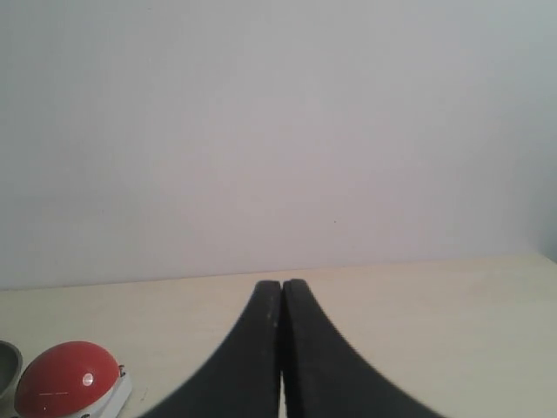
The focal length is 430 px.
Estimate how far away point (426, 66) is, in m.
0.559
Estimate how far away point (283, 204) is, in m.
0.613
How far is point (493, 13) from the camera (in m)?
0.540
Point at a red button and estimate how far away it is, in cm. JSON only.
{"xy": [65, 379], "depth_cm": 35.6}
